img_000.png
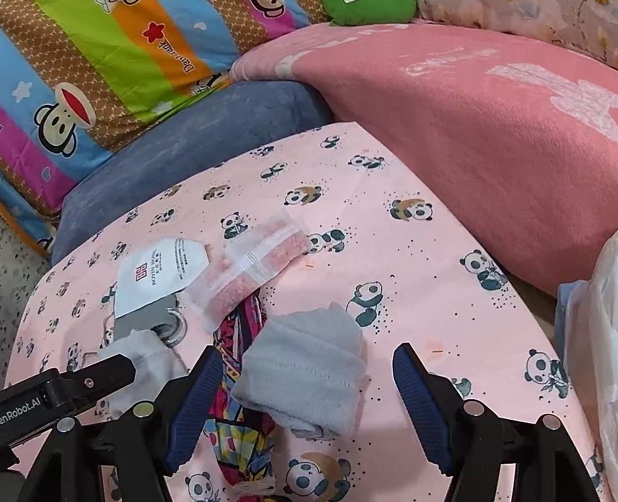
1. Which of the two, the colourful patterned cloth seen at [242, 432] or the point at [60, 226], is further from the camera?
When the colourful patterned cloth seen at [242, 432] and the point at [60, 226] are compared by camera distance, the farther is the point at [60, 226].
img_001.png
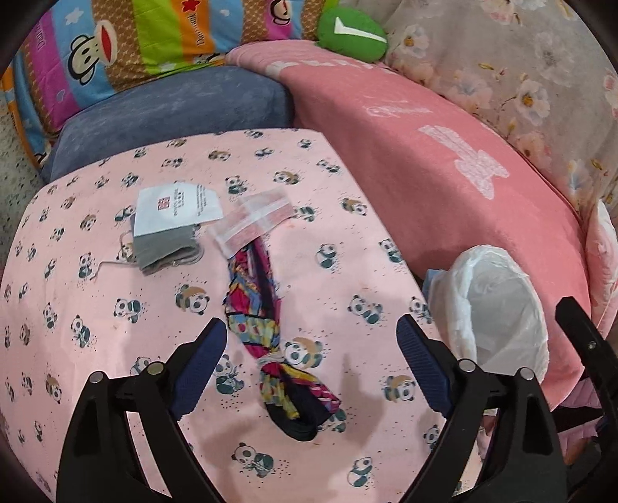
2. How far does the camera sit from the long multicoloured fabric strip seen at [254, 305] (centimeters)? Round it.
Seen from the camera, the long multicoloured fabric strip seen at [254, 305] lies at a depth of 20 centimetres.
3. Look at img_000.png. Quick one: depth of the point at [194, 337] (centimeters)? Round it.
The camera sees the point at [194, 337] at a depth of 20 centimetres.
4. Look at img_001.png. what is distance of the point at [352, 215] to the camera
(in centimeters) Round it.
The camera depth at the point at [352, 215] is 30 centimetres.
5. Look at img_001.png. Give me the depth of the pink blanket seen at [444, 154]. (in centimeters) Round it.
From the lens, the pink blanket seen at [444, 154] is about 38 centimetres away.
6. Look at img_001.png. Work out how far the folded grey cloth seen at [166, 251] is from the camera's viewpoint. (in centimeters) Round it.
From where the picture was taken, the folded grey cloth seen at [166, 251] is about 21 centimetres away.
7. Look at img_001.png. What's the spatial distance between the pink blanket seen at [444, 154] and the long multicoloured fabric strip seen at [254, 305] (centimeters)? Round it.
A straight line from the pink blanket seen at [444, 154] to the long multicoloured fabric strip seen at [254, 305] would be 43 centimetres long.
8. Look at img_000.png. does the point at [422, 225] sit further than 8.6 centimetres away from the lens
Yep.
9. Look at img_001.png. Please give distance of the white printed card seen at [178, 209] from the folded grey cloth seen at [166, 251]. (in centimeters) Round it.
The Euclidean distance from the white printed card seen at [178, 209] to the folded grey cloth seen at [166, 251] measures 6 centimetres.
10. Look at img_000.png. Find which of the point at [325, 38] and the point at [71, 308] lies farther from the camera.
Checking the point at [325, 38] against the point at [71, 308], the farther from the camera turns out to be the point at [325, 38].
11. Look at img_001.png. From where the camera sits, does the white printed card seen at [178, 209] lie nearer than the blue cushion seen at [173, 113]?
Yep.
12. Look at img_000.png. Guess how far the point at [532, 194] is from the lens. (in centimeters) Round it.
The point at [532, 194] sits 27 centimetres from the camera.
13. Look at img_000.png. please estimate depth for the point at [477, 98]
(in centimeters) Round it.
The estimated depth of the point at [477, 98] from the camera is 28 centimetres.
